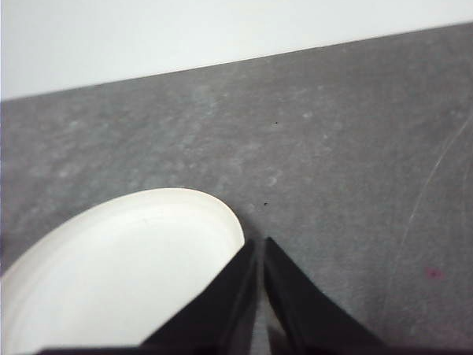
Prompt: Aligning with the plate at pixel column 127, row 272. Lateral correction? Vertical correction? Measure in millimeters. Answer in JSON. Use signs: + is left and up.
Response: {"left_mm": 110, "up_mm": -119}

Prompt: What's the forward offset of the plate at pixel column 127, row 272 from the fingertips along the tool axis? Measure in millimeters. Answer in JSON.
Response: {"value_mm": 140}

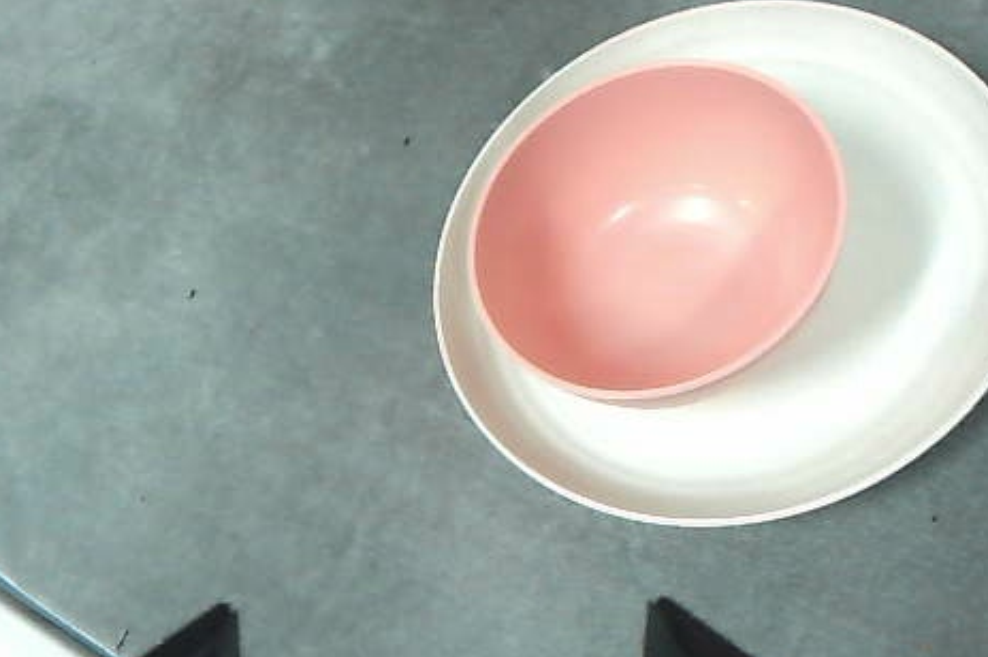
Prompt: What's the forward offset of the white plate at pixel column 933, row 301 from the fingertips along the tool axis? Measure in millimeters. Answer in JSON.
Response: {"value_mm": 208}

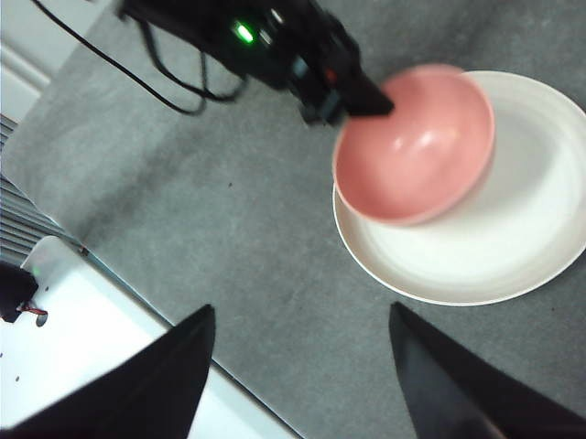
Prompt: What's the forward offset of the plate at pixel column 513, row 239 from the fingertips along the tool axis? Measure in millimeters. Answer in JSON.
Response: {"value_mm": 182}

